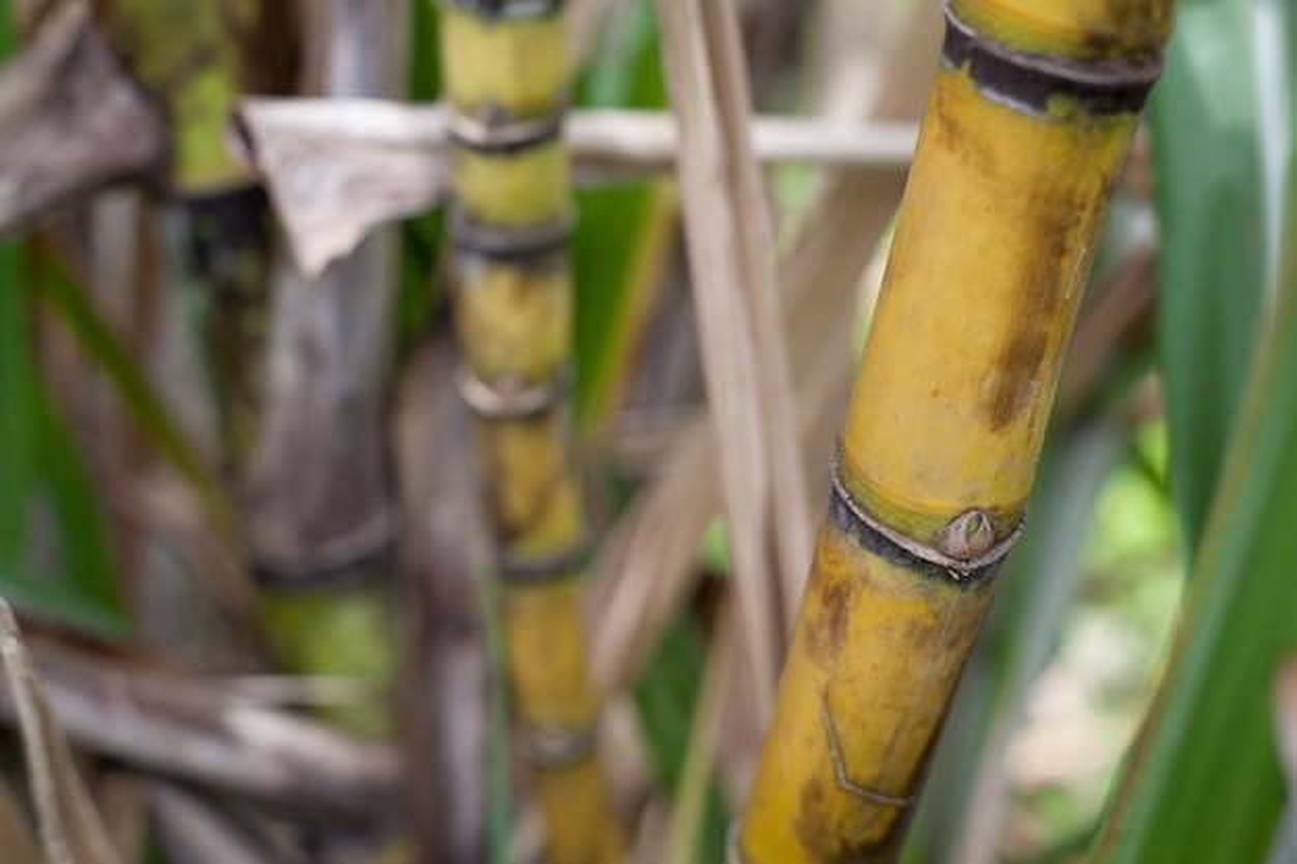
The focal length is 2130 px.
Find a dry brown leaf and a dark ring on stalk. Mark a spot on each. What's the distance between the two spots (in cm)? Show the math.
Dry brown leaf: pixel (413, 160), depth ≈ 64.7 cm
Dark ring on stalk: pixel (912, 545), depth ≈ 43.8 cm
Gap in the image plane ≈ 16.4 cm
Depth gap = 64.7 − 43.8 = 20.9 cm
Straight-line distance = √(gap in the image plane² + depth gap²) = √(16.4² + 20.9²) = 26.6 cm
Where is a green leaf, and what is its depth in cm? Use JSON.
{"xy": [131, 386], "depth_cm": 81.5}
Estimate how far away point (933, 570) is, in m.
0.443
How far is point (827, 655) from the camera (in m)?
0.465
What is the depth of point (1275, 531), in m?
0.476
